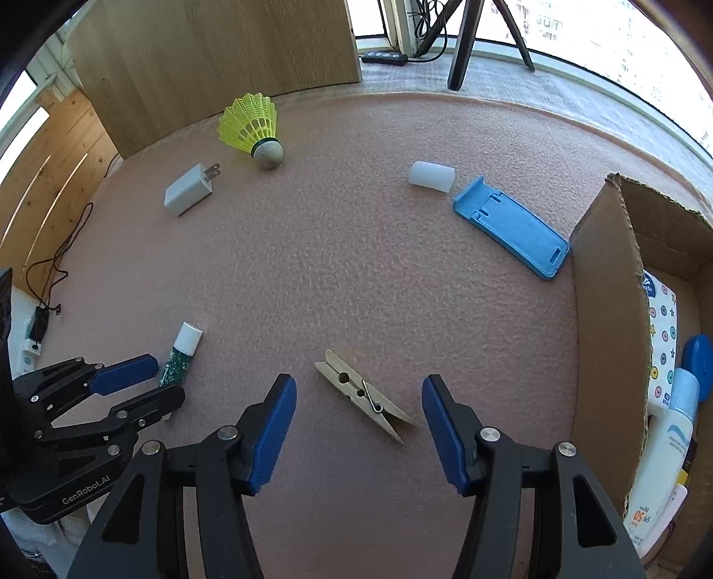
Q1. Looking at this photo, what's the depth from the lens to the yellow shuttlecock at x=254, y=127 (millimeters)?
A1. Approximately 192 millimeters

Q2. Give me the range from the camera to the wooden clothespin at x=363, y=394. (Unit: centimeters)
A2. Approximately 13.2 centimeters

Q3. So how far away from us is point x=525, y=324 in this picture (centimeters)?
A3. Approximately 13.0 centimeters

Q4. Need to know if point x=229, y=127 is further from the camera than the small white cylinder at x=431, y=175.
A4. Yep

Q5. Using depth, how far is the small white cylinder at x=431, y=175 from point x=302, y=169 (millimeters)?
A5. Approximately 105 millimeters

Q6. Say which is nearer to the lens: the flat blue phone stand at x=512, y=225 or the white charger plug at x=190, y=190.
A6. The flat blue phone stand

